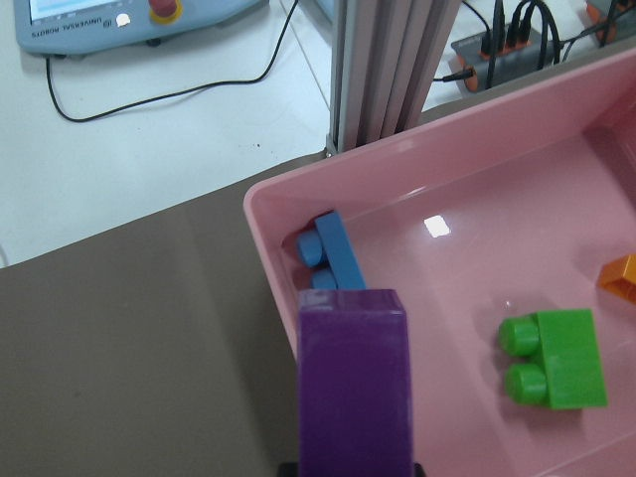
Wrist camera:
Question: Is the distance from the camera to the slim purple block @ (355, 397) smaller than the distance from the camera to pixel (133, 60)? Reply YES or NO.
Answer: YES.

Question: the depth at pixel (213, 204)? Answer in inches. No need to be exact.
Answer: 15

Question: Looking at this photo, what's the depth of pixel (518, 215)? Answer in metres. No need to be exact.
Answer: 0.38

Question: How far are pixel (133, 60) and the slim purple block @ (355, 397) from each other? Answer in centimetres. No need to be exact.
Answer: 55

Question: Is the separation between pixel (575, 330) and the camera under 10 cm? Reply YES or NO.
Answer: NO.

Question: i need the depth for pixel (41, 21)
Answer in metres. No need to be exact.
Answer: 0.54

